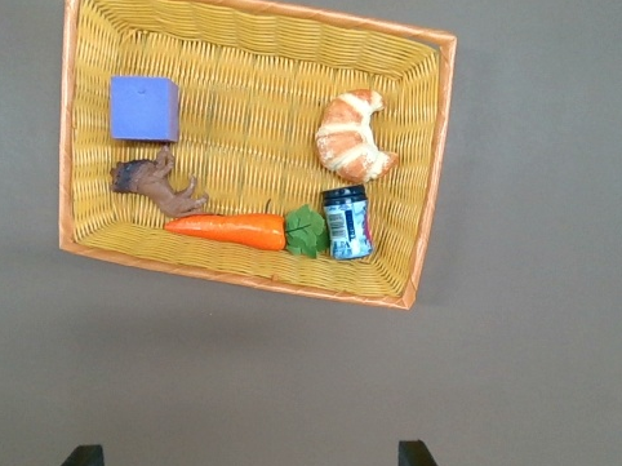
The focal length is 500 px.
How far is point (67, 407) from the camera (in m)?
0.638
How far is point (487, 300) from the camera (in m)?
0.605
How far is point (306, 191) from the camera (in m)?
0.587
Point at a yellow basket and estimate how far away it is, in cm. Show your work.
Pixel: (256, 66)
Opposite edges: (62, 113), (439, 172)
Size in the image = sqrt((439 - 62)**2 + (172 - 113)**2) = 382 px
Physical size ~ 39.7 cm
Depth = focal length * physical size / size in the image = 500 * 39.7 / 382 = 52.0 cm
